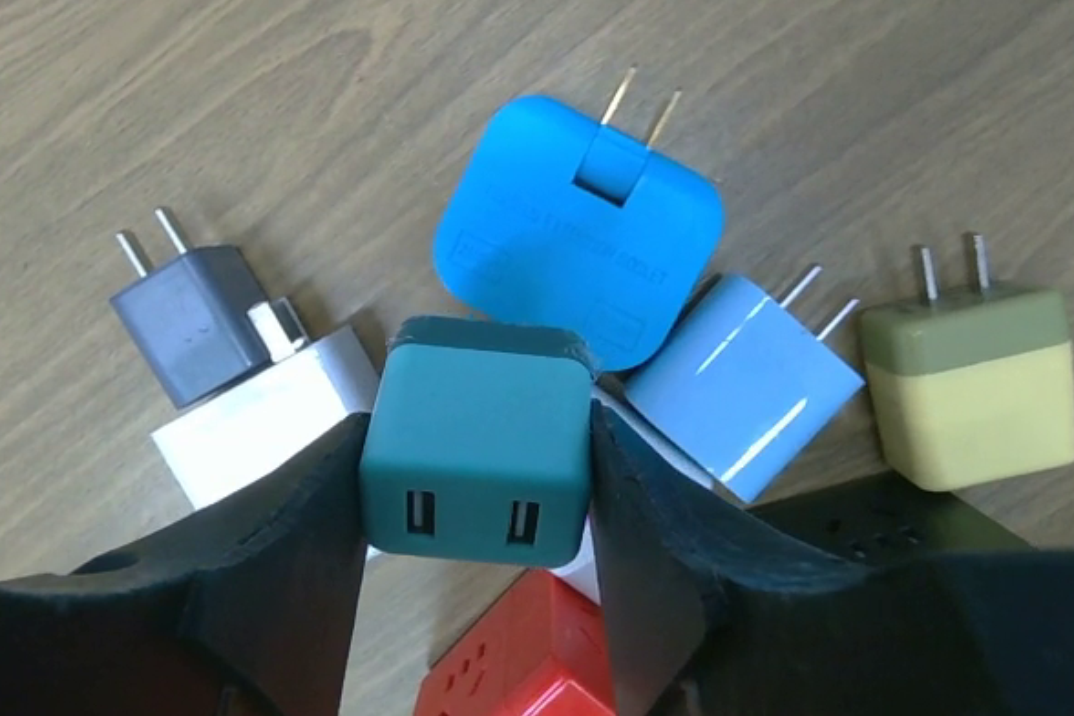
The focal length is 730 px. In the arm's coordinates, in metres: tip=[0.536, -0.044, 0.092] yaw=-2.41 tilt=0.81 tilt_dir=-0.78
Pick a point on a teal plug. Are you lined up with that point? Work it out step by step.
Teal plug: pixel (475, 466)
Where the gripper would land, going straight down: (480, 427)
Error right in the image ~ 0.002 m
Error up in the image ~ -0.002 m
Image right, in the arm's axes = (cos(yaw), sin(yaw)) = (cos(-2.41), sin(-2.41)) = (-0.744, -0.668)
Image up, in the arm's axes = (-sin(yaw), cos(yaw)) = (0.668, -0.744)
Move = error right * image right + error up * image up = 0.002 * (-0.744, -0.668) + (-0.002) * (0.668, -0.744) = (-0.003, 0.000) m
Target = tip + move = (0.536, -0.044) + (-0.003, 0.000) = (0.533, -0.044) m
Distance to move = sqrt((-0.003)**2 + 0.000**2) = 0.003 m
Lined up (within 0.02 m)? 0.003 < 0.02, so yes
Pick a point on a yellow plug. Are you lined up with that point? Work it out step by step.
Yellow plug: pixel (970, 366)
Where the gripper would land, going straight down: (480, 427)
Error right in the image ~ 0.116 m
Error up in the image ~ 0.008 m
Image right, in the arm's axes = (cos(yaw), sin(yaw)) = (cos(-2.41), sin(-2.41)) = (-0.744, -0.668)
Image up, in the arm's axes = (-sin(yaw), cos(yaw)) = (0.668, -0.744)
Move = error right * image right + error up * image up = 0.116 * (-0.744, -0.668) + 0.008 * (0.668, -0.744) = (-0.081, -0.083) m
Target = tip + move = (0.536, -0.044) + (-0.081, -0.083) = (0.455, -0.127) m
Distance to move = sqrt((-0.081)**2 + (-0.083)**2) = 0.116 m
Lined up (within 0.02 m)? 0.116 >= 0.02, so no
